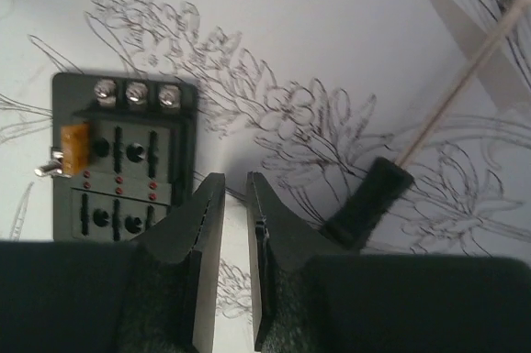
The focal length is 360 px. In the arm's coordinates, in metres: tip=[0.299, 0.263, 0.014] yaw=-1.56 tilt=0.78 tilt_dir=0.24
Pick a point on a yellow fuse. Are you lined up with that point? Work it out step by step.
Yellow fuse: pixel (74, 136)
Spot straight below the gripper: (230, 178)
Offset right in the picture ≈ -0.054 m
Offset up in the picture ≈ 0.021 m
Picture right, in the arm's axes = (cos(yaw), sin(yaw)) = (cos(-1.56), sin(-1.56)) = (0.011, -1.000)
Picture up, in the arm's axes = (-sin(yaw), cos(yaw)) = (1.000, 0.011)
Move = offset right × picture right + offset up × picture up = -0.054 × (0.011, -1.000) + 0.021 × (1.000, 0.011) = (0.020, 0.054) m
New position = tip + move = (0.299, 0.263) + (0.020, 0.054) = (0.319, 0.317) m
Length of the move = √(0.020² + 0.054²) = 0.058 m
Lined up (within 0.02 m)? 0.058 ≥ 0.02, so no
